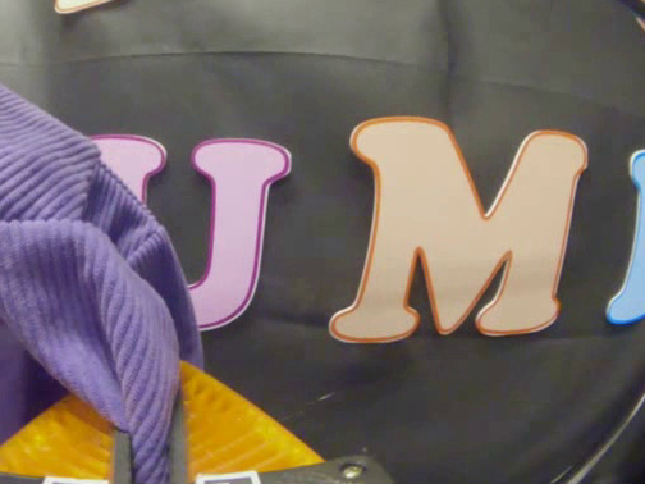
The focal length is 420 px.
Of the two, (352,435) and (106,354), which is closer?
(106,354)

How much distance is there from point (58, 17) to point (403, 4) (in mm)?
548

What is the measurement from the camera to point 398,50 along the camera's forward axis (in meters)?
0.478

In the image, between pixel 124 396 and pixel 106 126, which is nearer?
pixel 124 396

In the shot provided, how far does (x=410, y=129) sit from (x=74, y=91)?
468mm

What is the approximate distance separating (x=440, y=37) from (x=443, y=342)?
44.0 centimetres

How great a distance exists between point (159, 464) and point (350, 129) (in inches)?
17.89

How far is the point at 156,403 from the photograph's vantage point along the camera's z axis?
9.2cm

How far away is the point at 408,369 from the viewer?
20.31 inches

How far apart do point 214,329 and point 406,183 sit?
30.6 cm

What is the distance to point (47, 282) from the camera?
82 mm

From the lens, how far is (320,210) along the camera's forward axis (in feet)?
1.602

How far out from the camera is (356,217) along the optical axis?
48.6 centimetres

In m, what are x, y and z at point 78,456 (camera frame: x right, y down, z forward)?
(-0.048, 0.060, 0.071)

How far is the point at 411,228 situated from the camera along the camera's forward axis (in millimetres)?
477

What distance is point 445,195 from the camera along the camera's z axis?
0.473 m

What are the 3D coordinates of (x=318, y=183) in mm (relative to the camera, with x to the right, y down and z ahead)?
(-4, -77, 485)

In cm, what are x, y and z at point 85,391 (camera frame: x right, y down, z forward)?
(-5.6, 4.6, 8.6)

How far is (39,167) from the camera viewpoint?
0.267 ft

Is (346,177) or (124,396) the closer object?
(124,396)

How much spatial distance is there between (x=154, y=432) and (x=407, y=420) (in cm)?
51.8
